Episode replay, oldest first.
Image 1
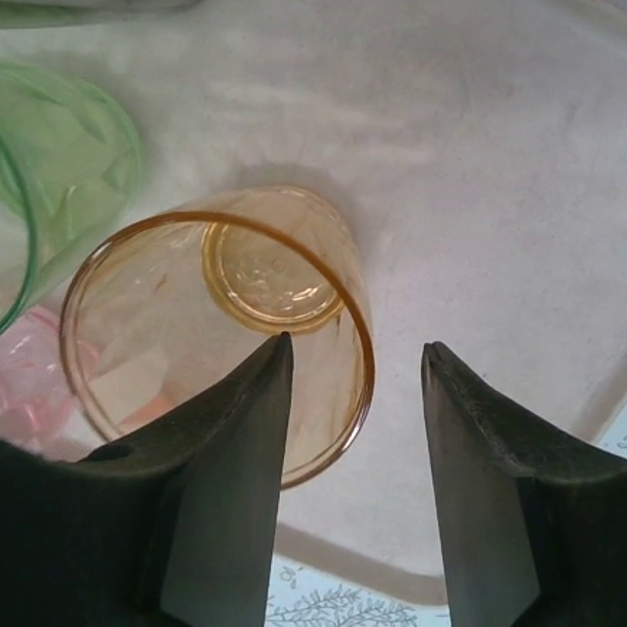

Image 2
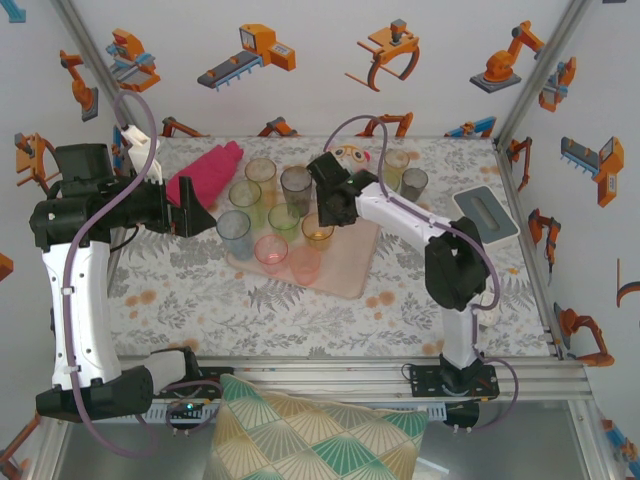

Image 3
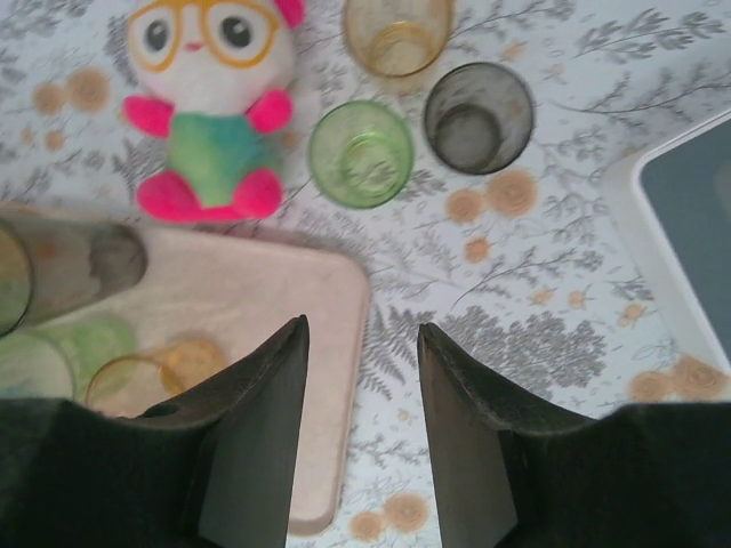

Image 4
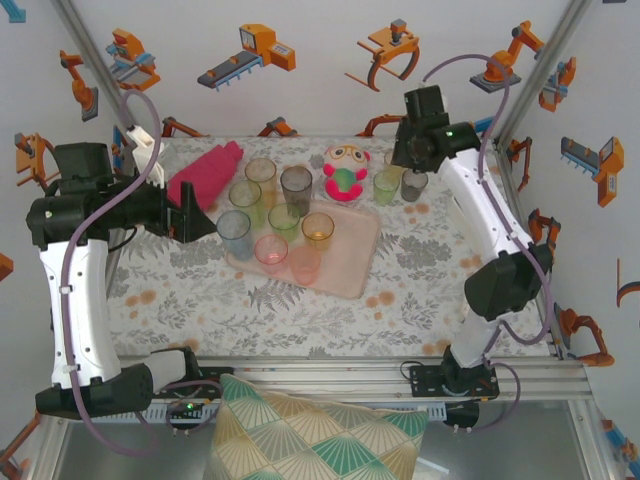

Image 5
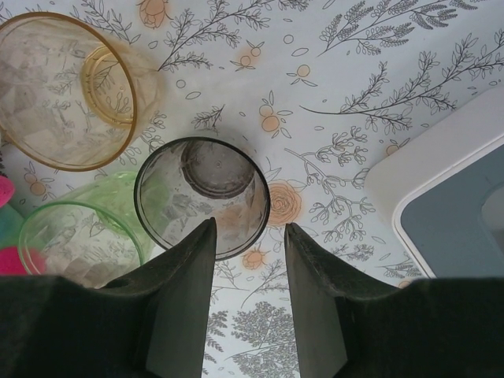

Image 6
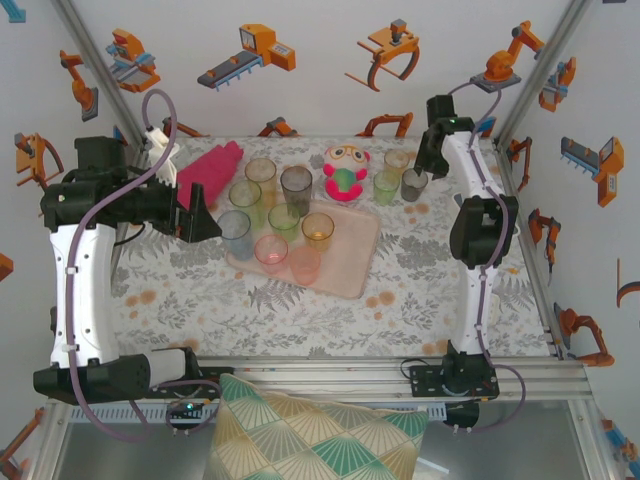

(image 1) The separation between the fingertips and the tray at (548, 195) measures 0.111 m.
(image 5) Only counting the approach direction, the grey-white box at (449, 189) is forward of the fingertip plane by 0.034 m.
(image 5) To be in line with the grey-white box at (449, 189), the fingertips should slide 0.116 m to the right.
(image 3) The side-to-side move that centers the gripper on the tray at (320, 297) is 0.041 m to the left.
